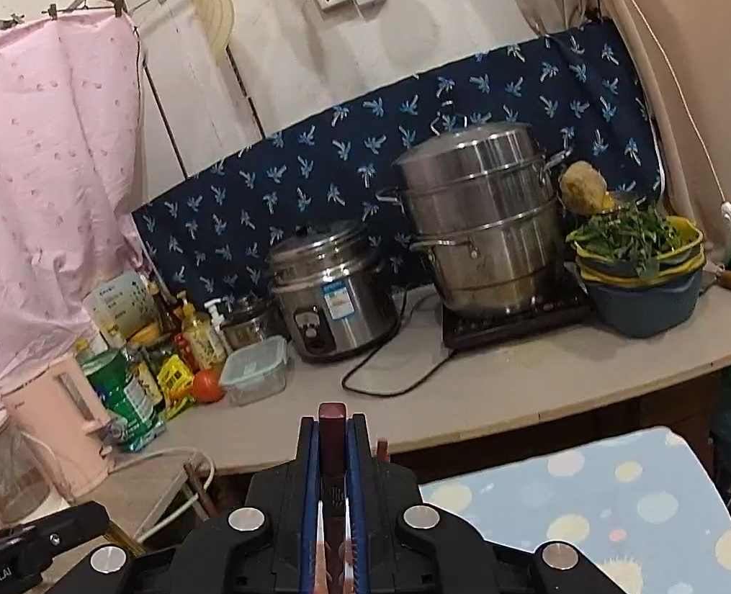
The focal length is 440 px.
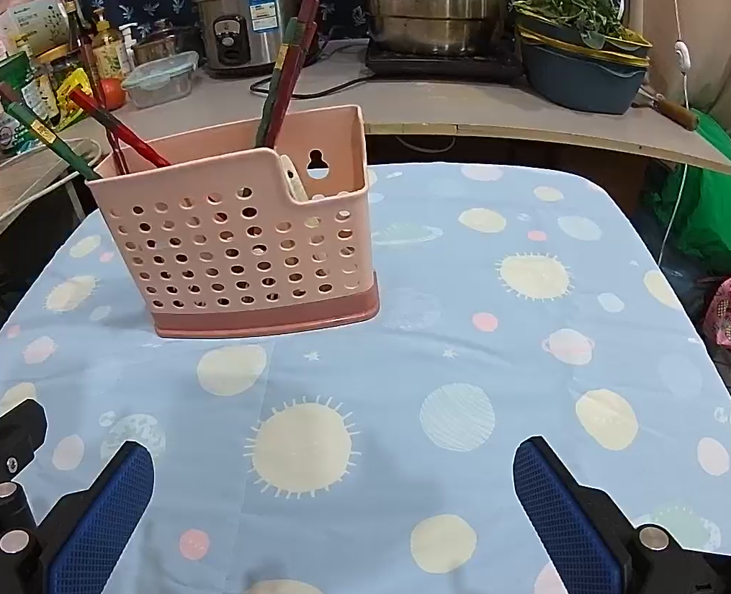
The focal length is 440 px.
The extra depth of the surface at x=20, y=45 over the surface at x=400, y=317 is 306 millimeters.
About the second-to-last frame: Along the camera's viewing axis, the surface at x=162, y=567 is 63 millimeters out.
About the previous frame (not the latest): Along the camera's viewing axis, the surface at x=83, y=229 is 1018 millimeters out.
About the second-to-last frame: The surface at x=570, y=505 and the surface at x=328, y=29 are 1209 millimeters apart.
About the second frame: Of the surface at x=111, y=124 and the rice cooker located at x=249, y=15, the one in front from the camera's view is the surface at x=111, y=124.
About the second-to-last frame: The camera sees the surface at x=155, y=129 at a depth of 1230 millimeters.
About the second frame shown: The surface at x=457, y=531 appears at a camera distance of 215 millimeters.
